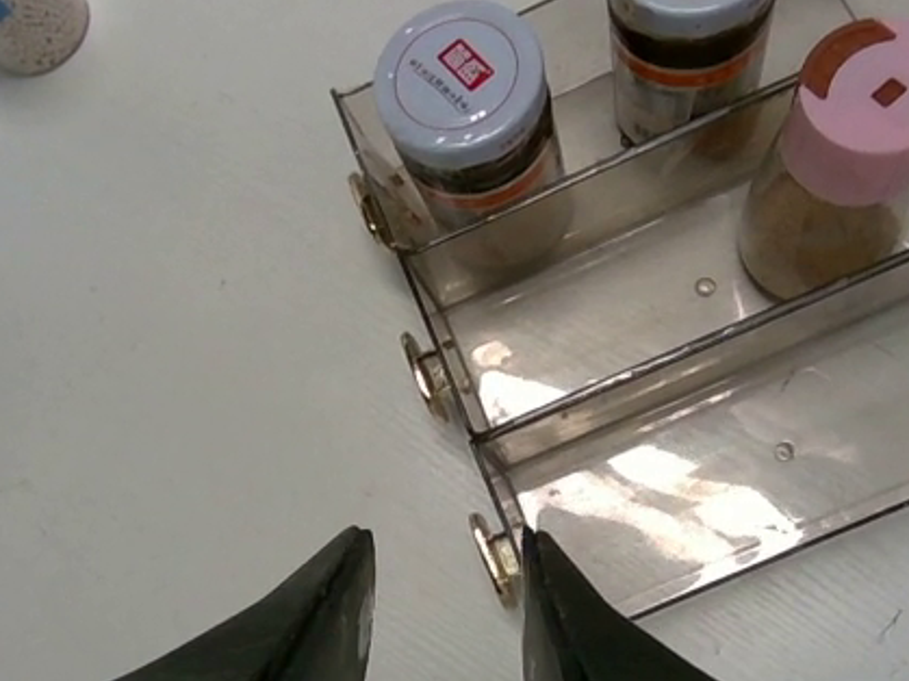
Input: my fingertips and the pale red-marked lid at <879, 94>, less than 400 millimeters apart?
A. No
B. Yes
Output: B
